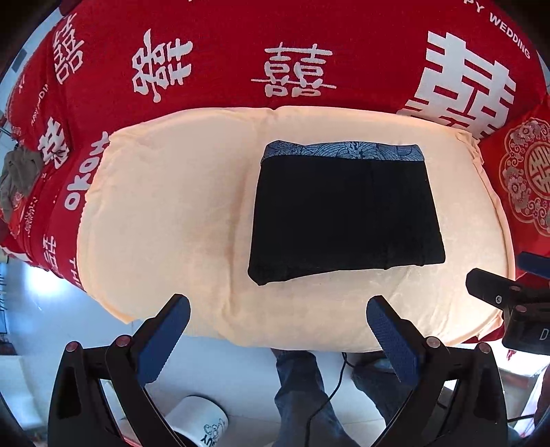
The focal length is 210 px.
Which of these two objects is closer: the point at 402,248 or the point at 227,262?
the point at 402,248

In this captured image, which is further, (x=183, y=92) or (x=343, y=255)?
(x=183, y=92)

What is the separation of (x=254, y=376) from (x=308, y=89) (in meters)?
0.945

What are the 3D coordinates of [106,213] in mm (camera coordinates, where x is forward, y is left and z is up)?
(385, 406, 49)

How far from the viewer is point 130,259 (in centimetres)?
35.5

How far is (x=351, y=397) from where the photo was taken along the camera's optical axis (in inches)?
25.44

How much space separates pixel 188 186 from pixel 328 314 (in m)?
0.350

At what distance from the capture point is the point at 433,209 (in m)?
0.237

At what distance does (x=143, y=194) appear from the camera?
39.3cm

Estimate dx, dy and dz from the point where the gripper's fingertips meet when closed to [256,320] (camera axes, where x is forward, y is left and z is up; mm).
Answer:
(200, 32, -107)

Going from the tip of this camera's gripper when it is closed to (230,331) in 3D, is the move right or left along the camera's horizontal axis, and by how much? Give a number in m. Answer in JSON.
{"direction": "left", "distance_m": 0.082}

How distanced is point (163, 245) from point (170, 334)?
1.050ft

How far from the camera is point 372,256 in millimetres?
245

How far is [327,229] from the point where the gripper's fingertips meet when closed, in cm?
15.0

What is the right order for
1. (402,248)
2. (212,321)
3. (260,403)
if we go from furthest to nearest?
1. (260,403)
2. (212,321)
3. (402,248)

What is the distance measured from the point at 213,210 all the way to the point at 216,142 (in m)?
0.167

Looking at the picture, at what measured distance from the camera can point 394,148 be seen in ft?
0.899

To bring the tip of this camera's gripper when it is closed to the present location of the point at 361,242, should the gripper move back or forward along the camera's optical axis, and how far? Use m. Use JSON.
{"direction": "forward", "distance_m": 0.118}

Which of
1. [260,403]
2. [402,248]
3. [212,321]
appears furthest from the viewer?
[260,403]

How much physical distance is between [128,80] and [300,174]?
0.537m

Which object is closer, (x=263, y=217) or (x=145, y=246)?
(x=263, y=217)

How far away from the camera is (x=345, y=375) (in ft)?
2.212

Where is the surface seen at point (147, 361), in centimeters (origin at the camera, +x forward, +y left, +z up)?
(6.3, 5.2, -5.1)

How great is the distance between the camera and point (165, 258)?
1.166 ft

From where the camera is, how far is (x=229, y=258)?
0.356 m

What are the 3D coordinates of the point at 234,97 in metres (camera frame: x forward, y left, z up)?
(0.438, 0.102, 0.337)
